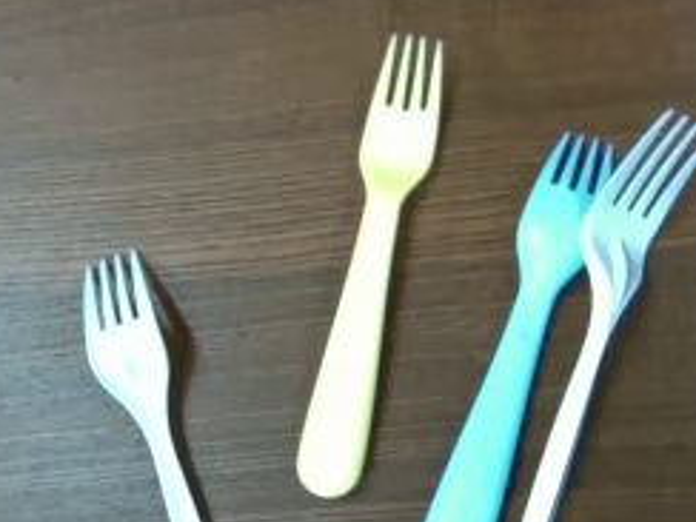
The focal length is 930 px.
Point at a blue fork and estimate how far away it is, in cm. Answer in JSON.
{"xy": [474, 480], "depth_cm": 30.3}
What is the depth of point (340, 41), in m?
0.339
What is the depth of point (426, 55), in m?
0.332
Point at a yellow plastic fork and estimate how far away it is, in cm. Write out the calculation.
Pixel: (406, 104)
Opposite edges: (319, 493), (422, 37)
Span in pixels = sqrt((422 - 319)^2 + (493 - 37)^2) = 467 px
Physical span ≈ 16.5 cm
Distance from the camera = focal length * physical span / span in pixels = 930 * 16.5 / 467 = 32.9 cm
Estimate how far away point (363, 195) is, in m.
0.329
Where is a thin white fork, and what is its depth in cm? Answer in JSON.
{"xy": [126, 352], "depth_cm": 32.2}
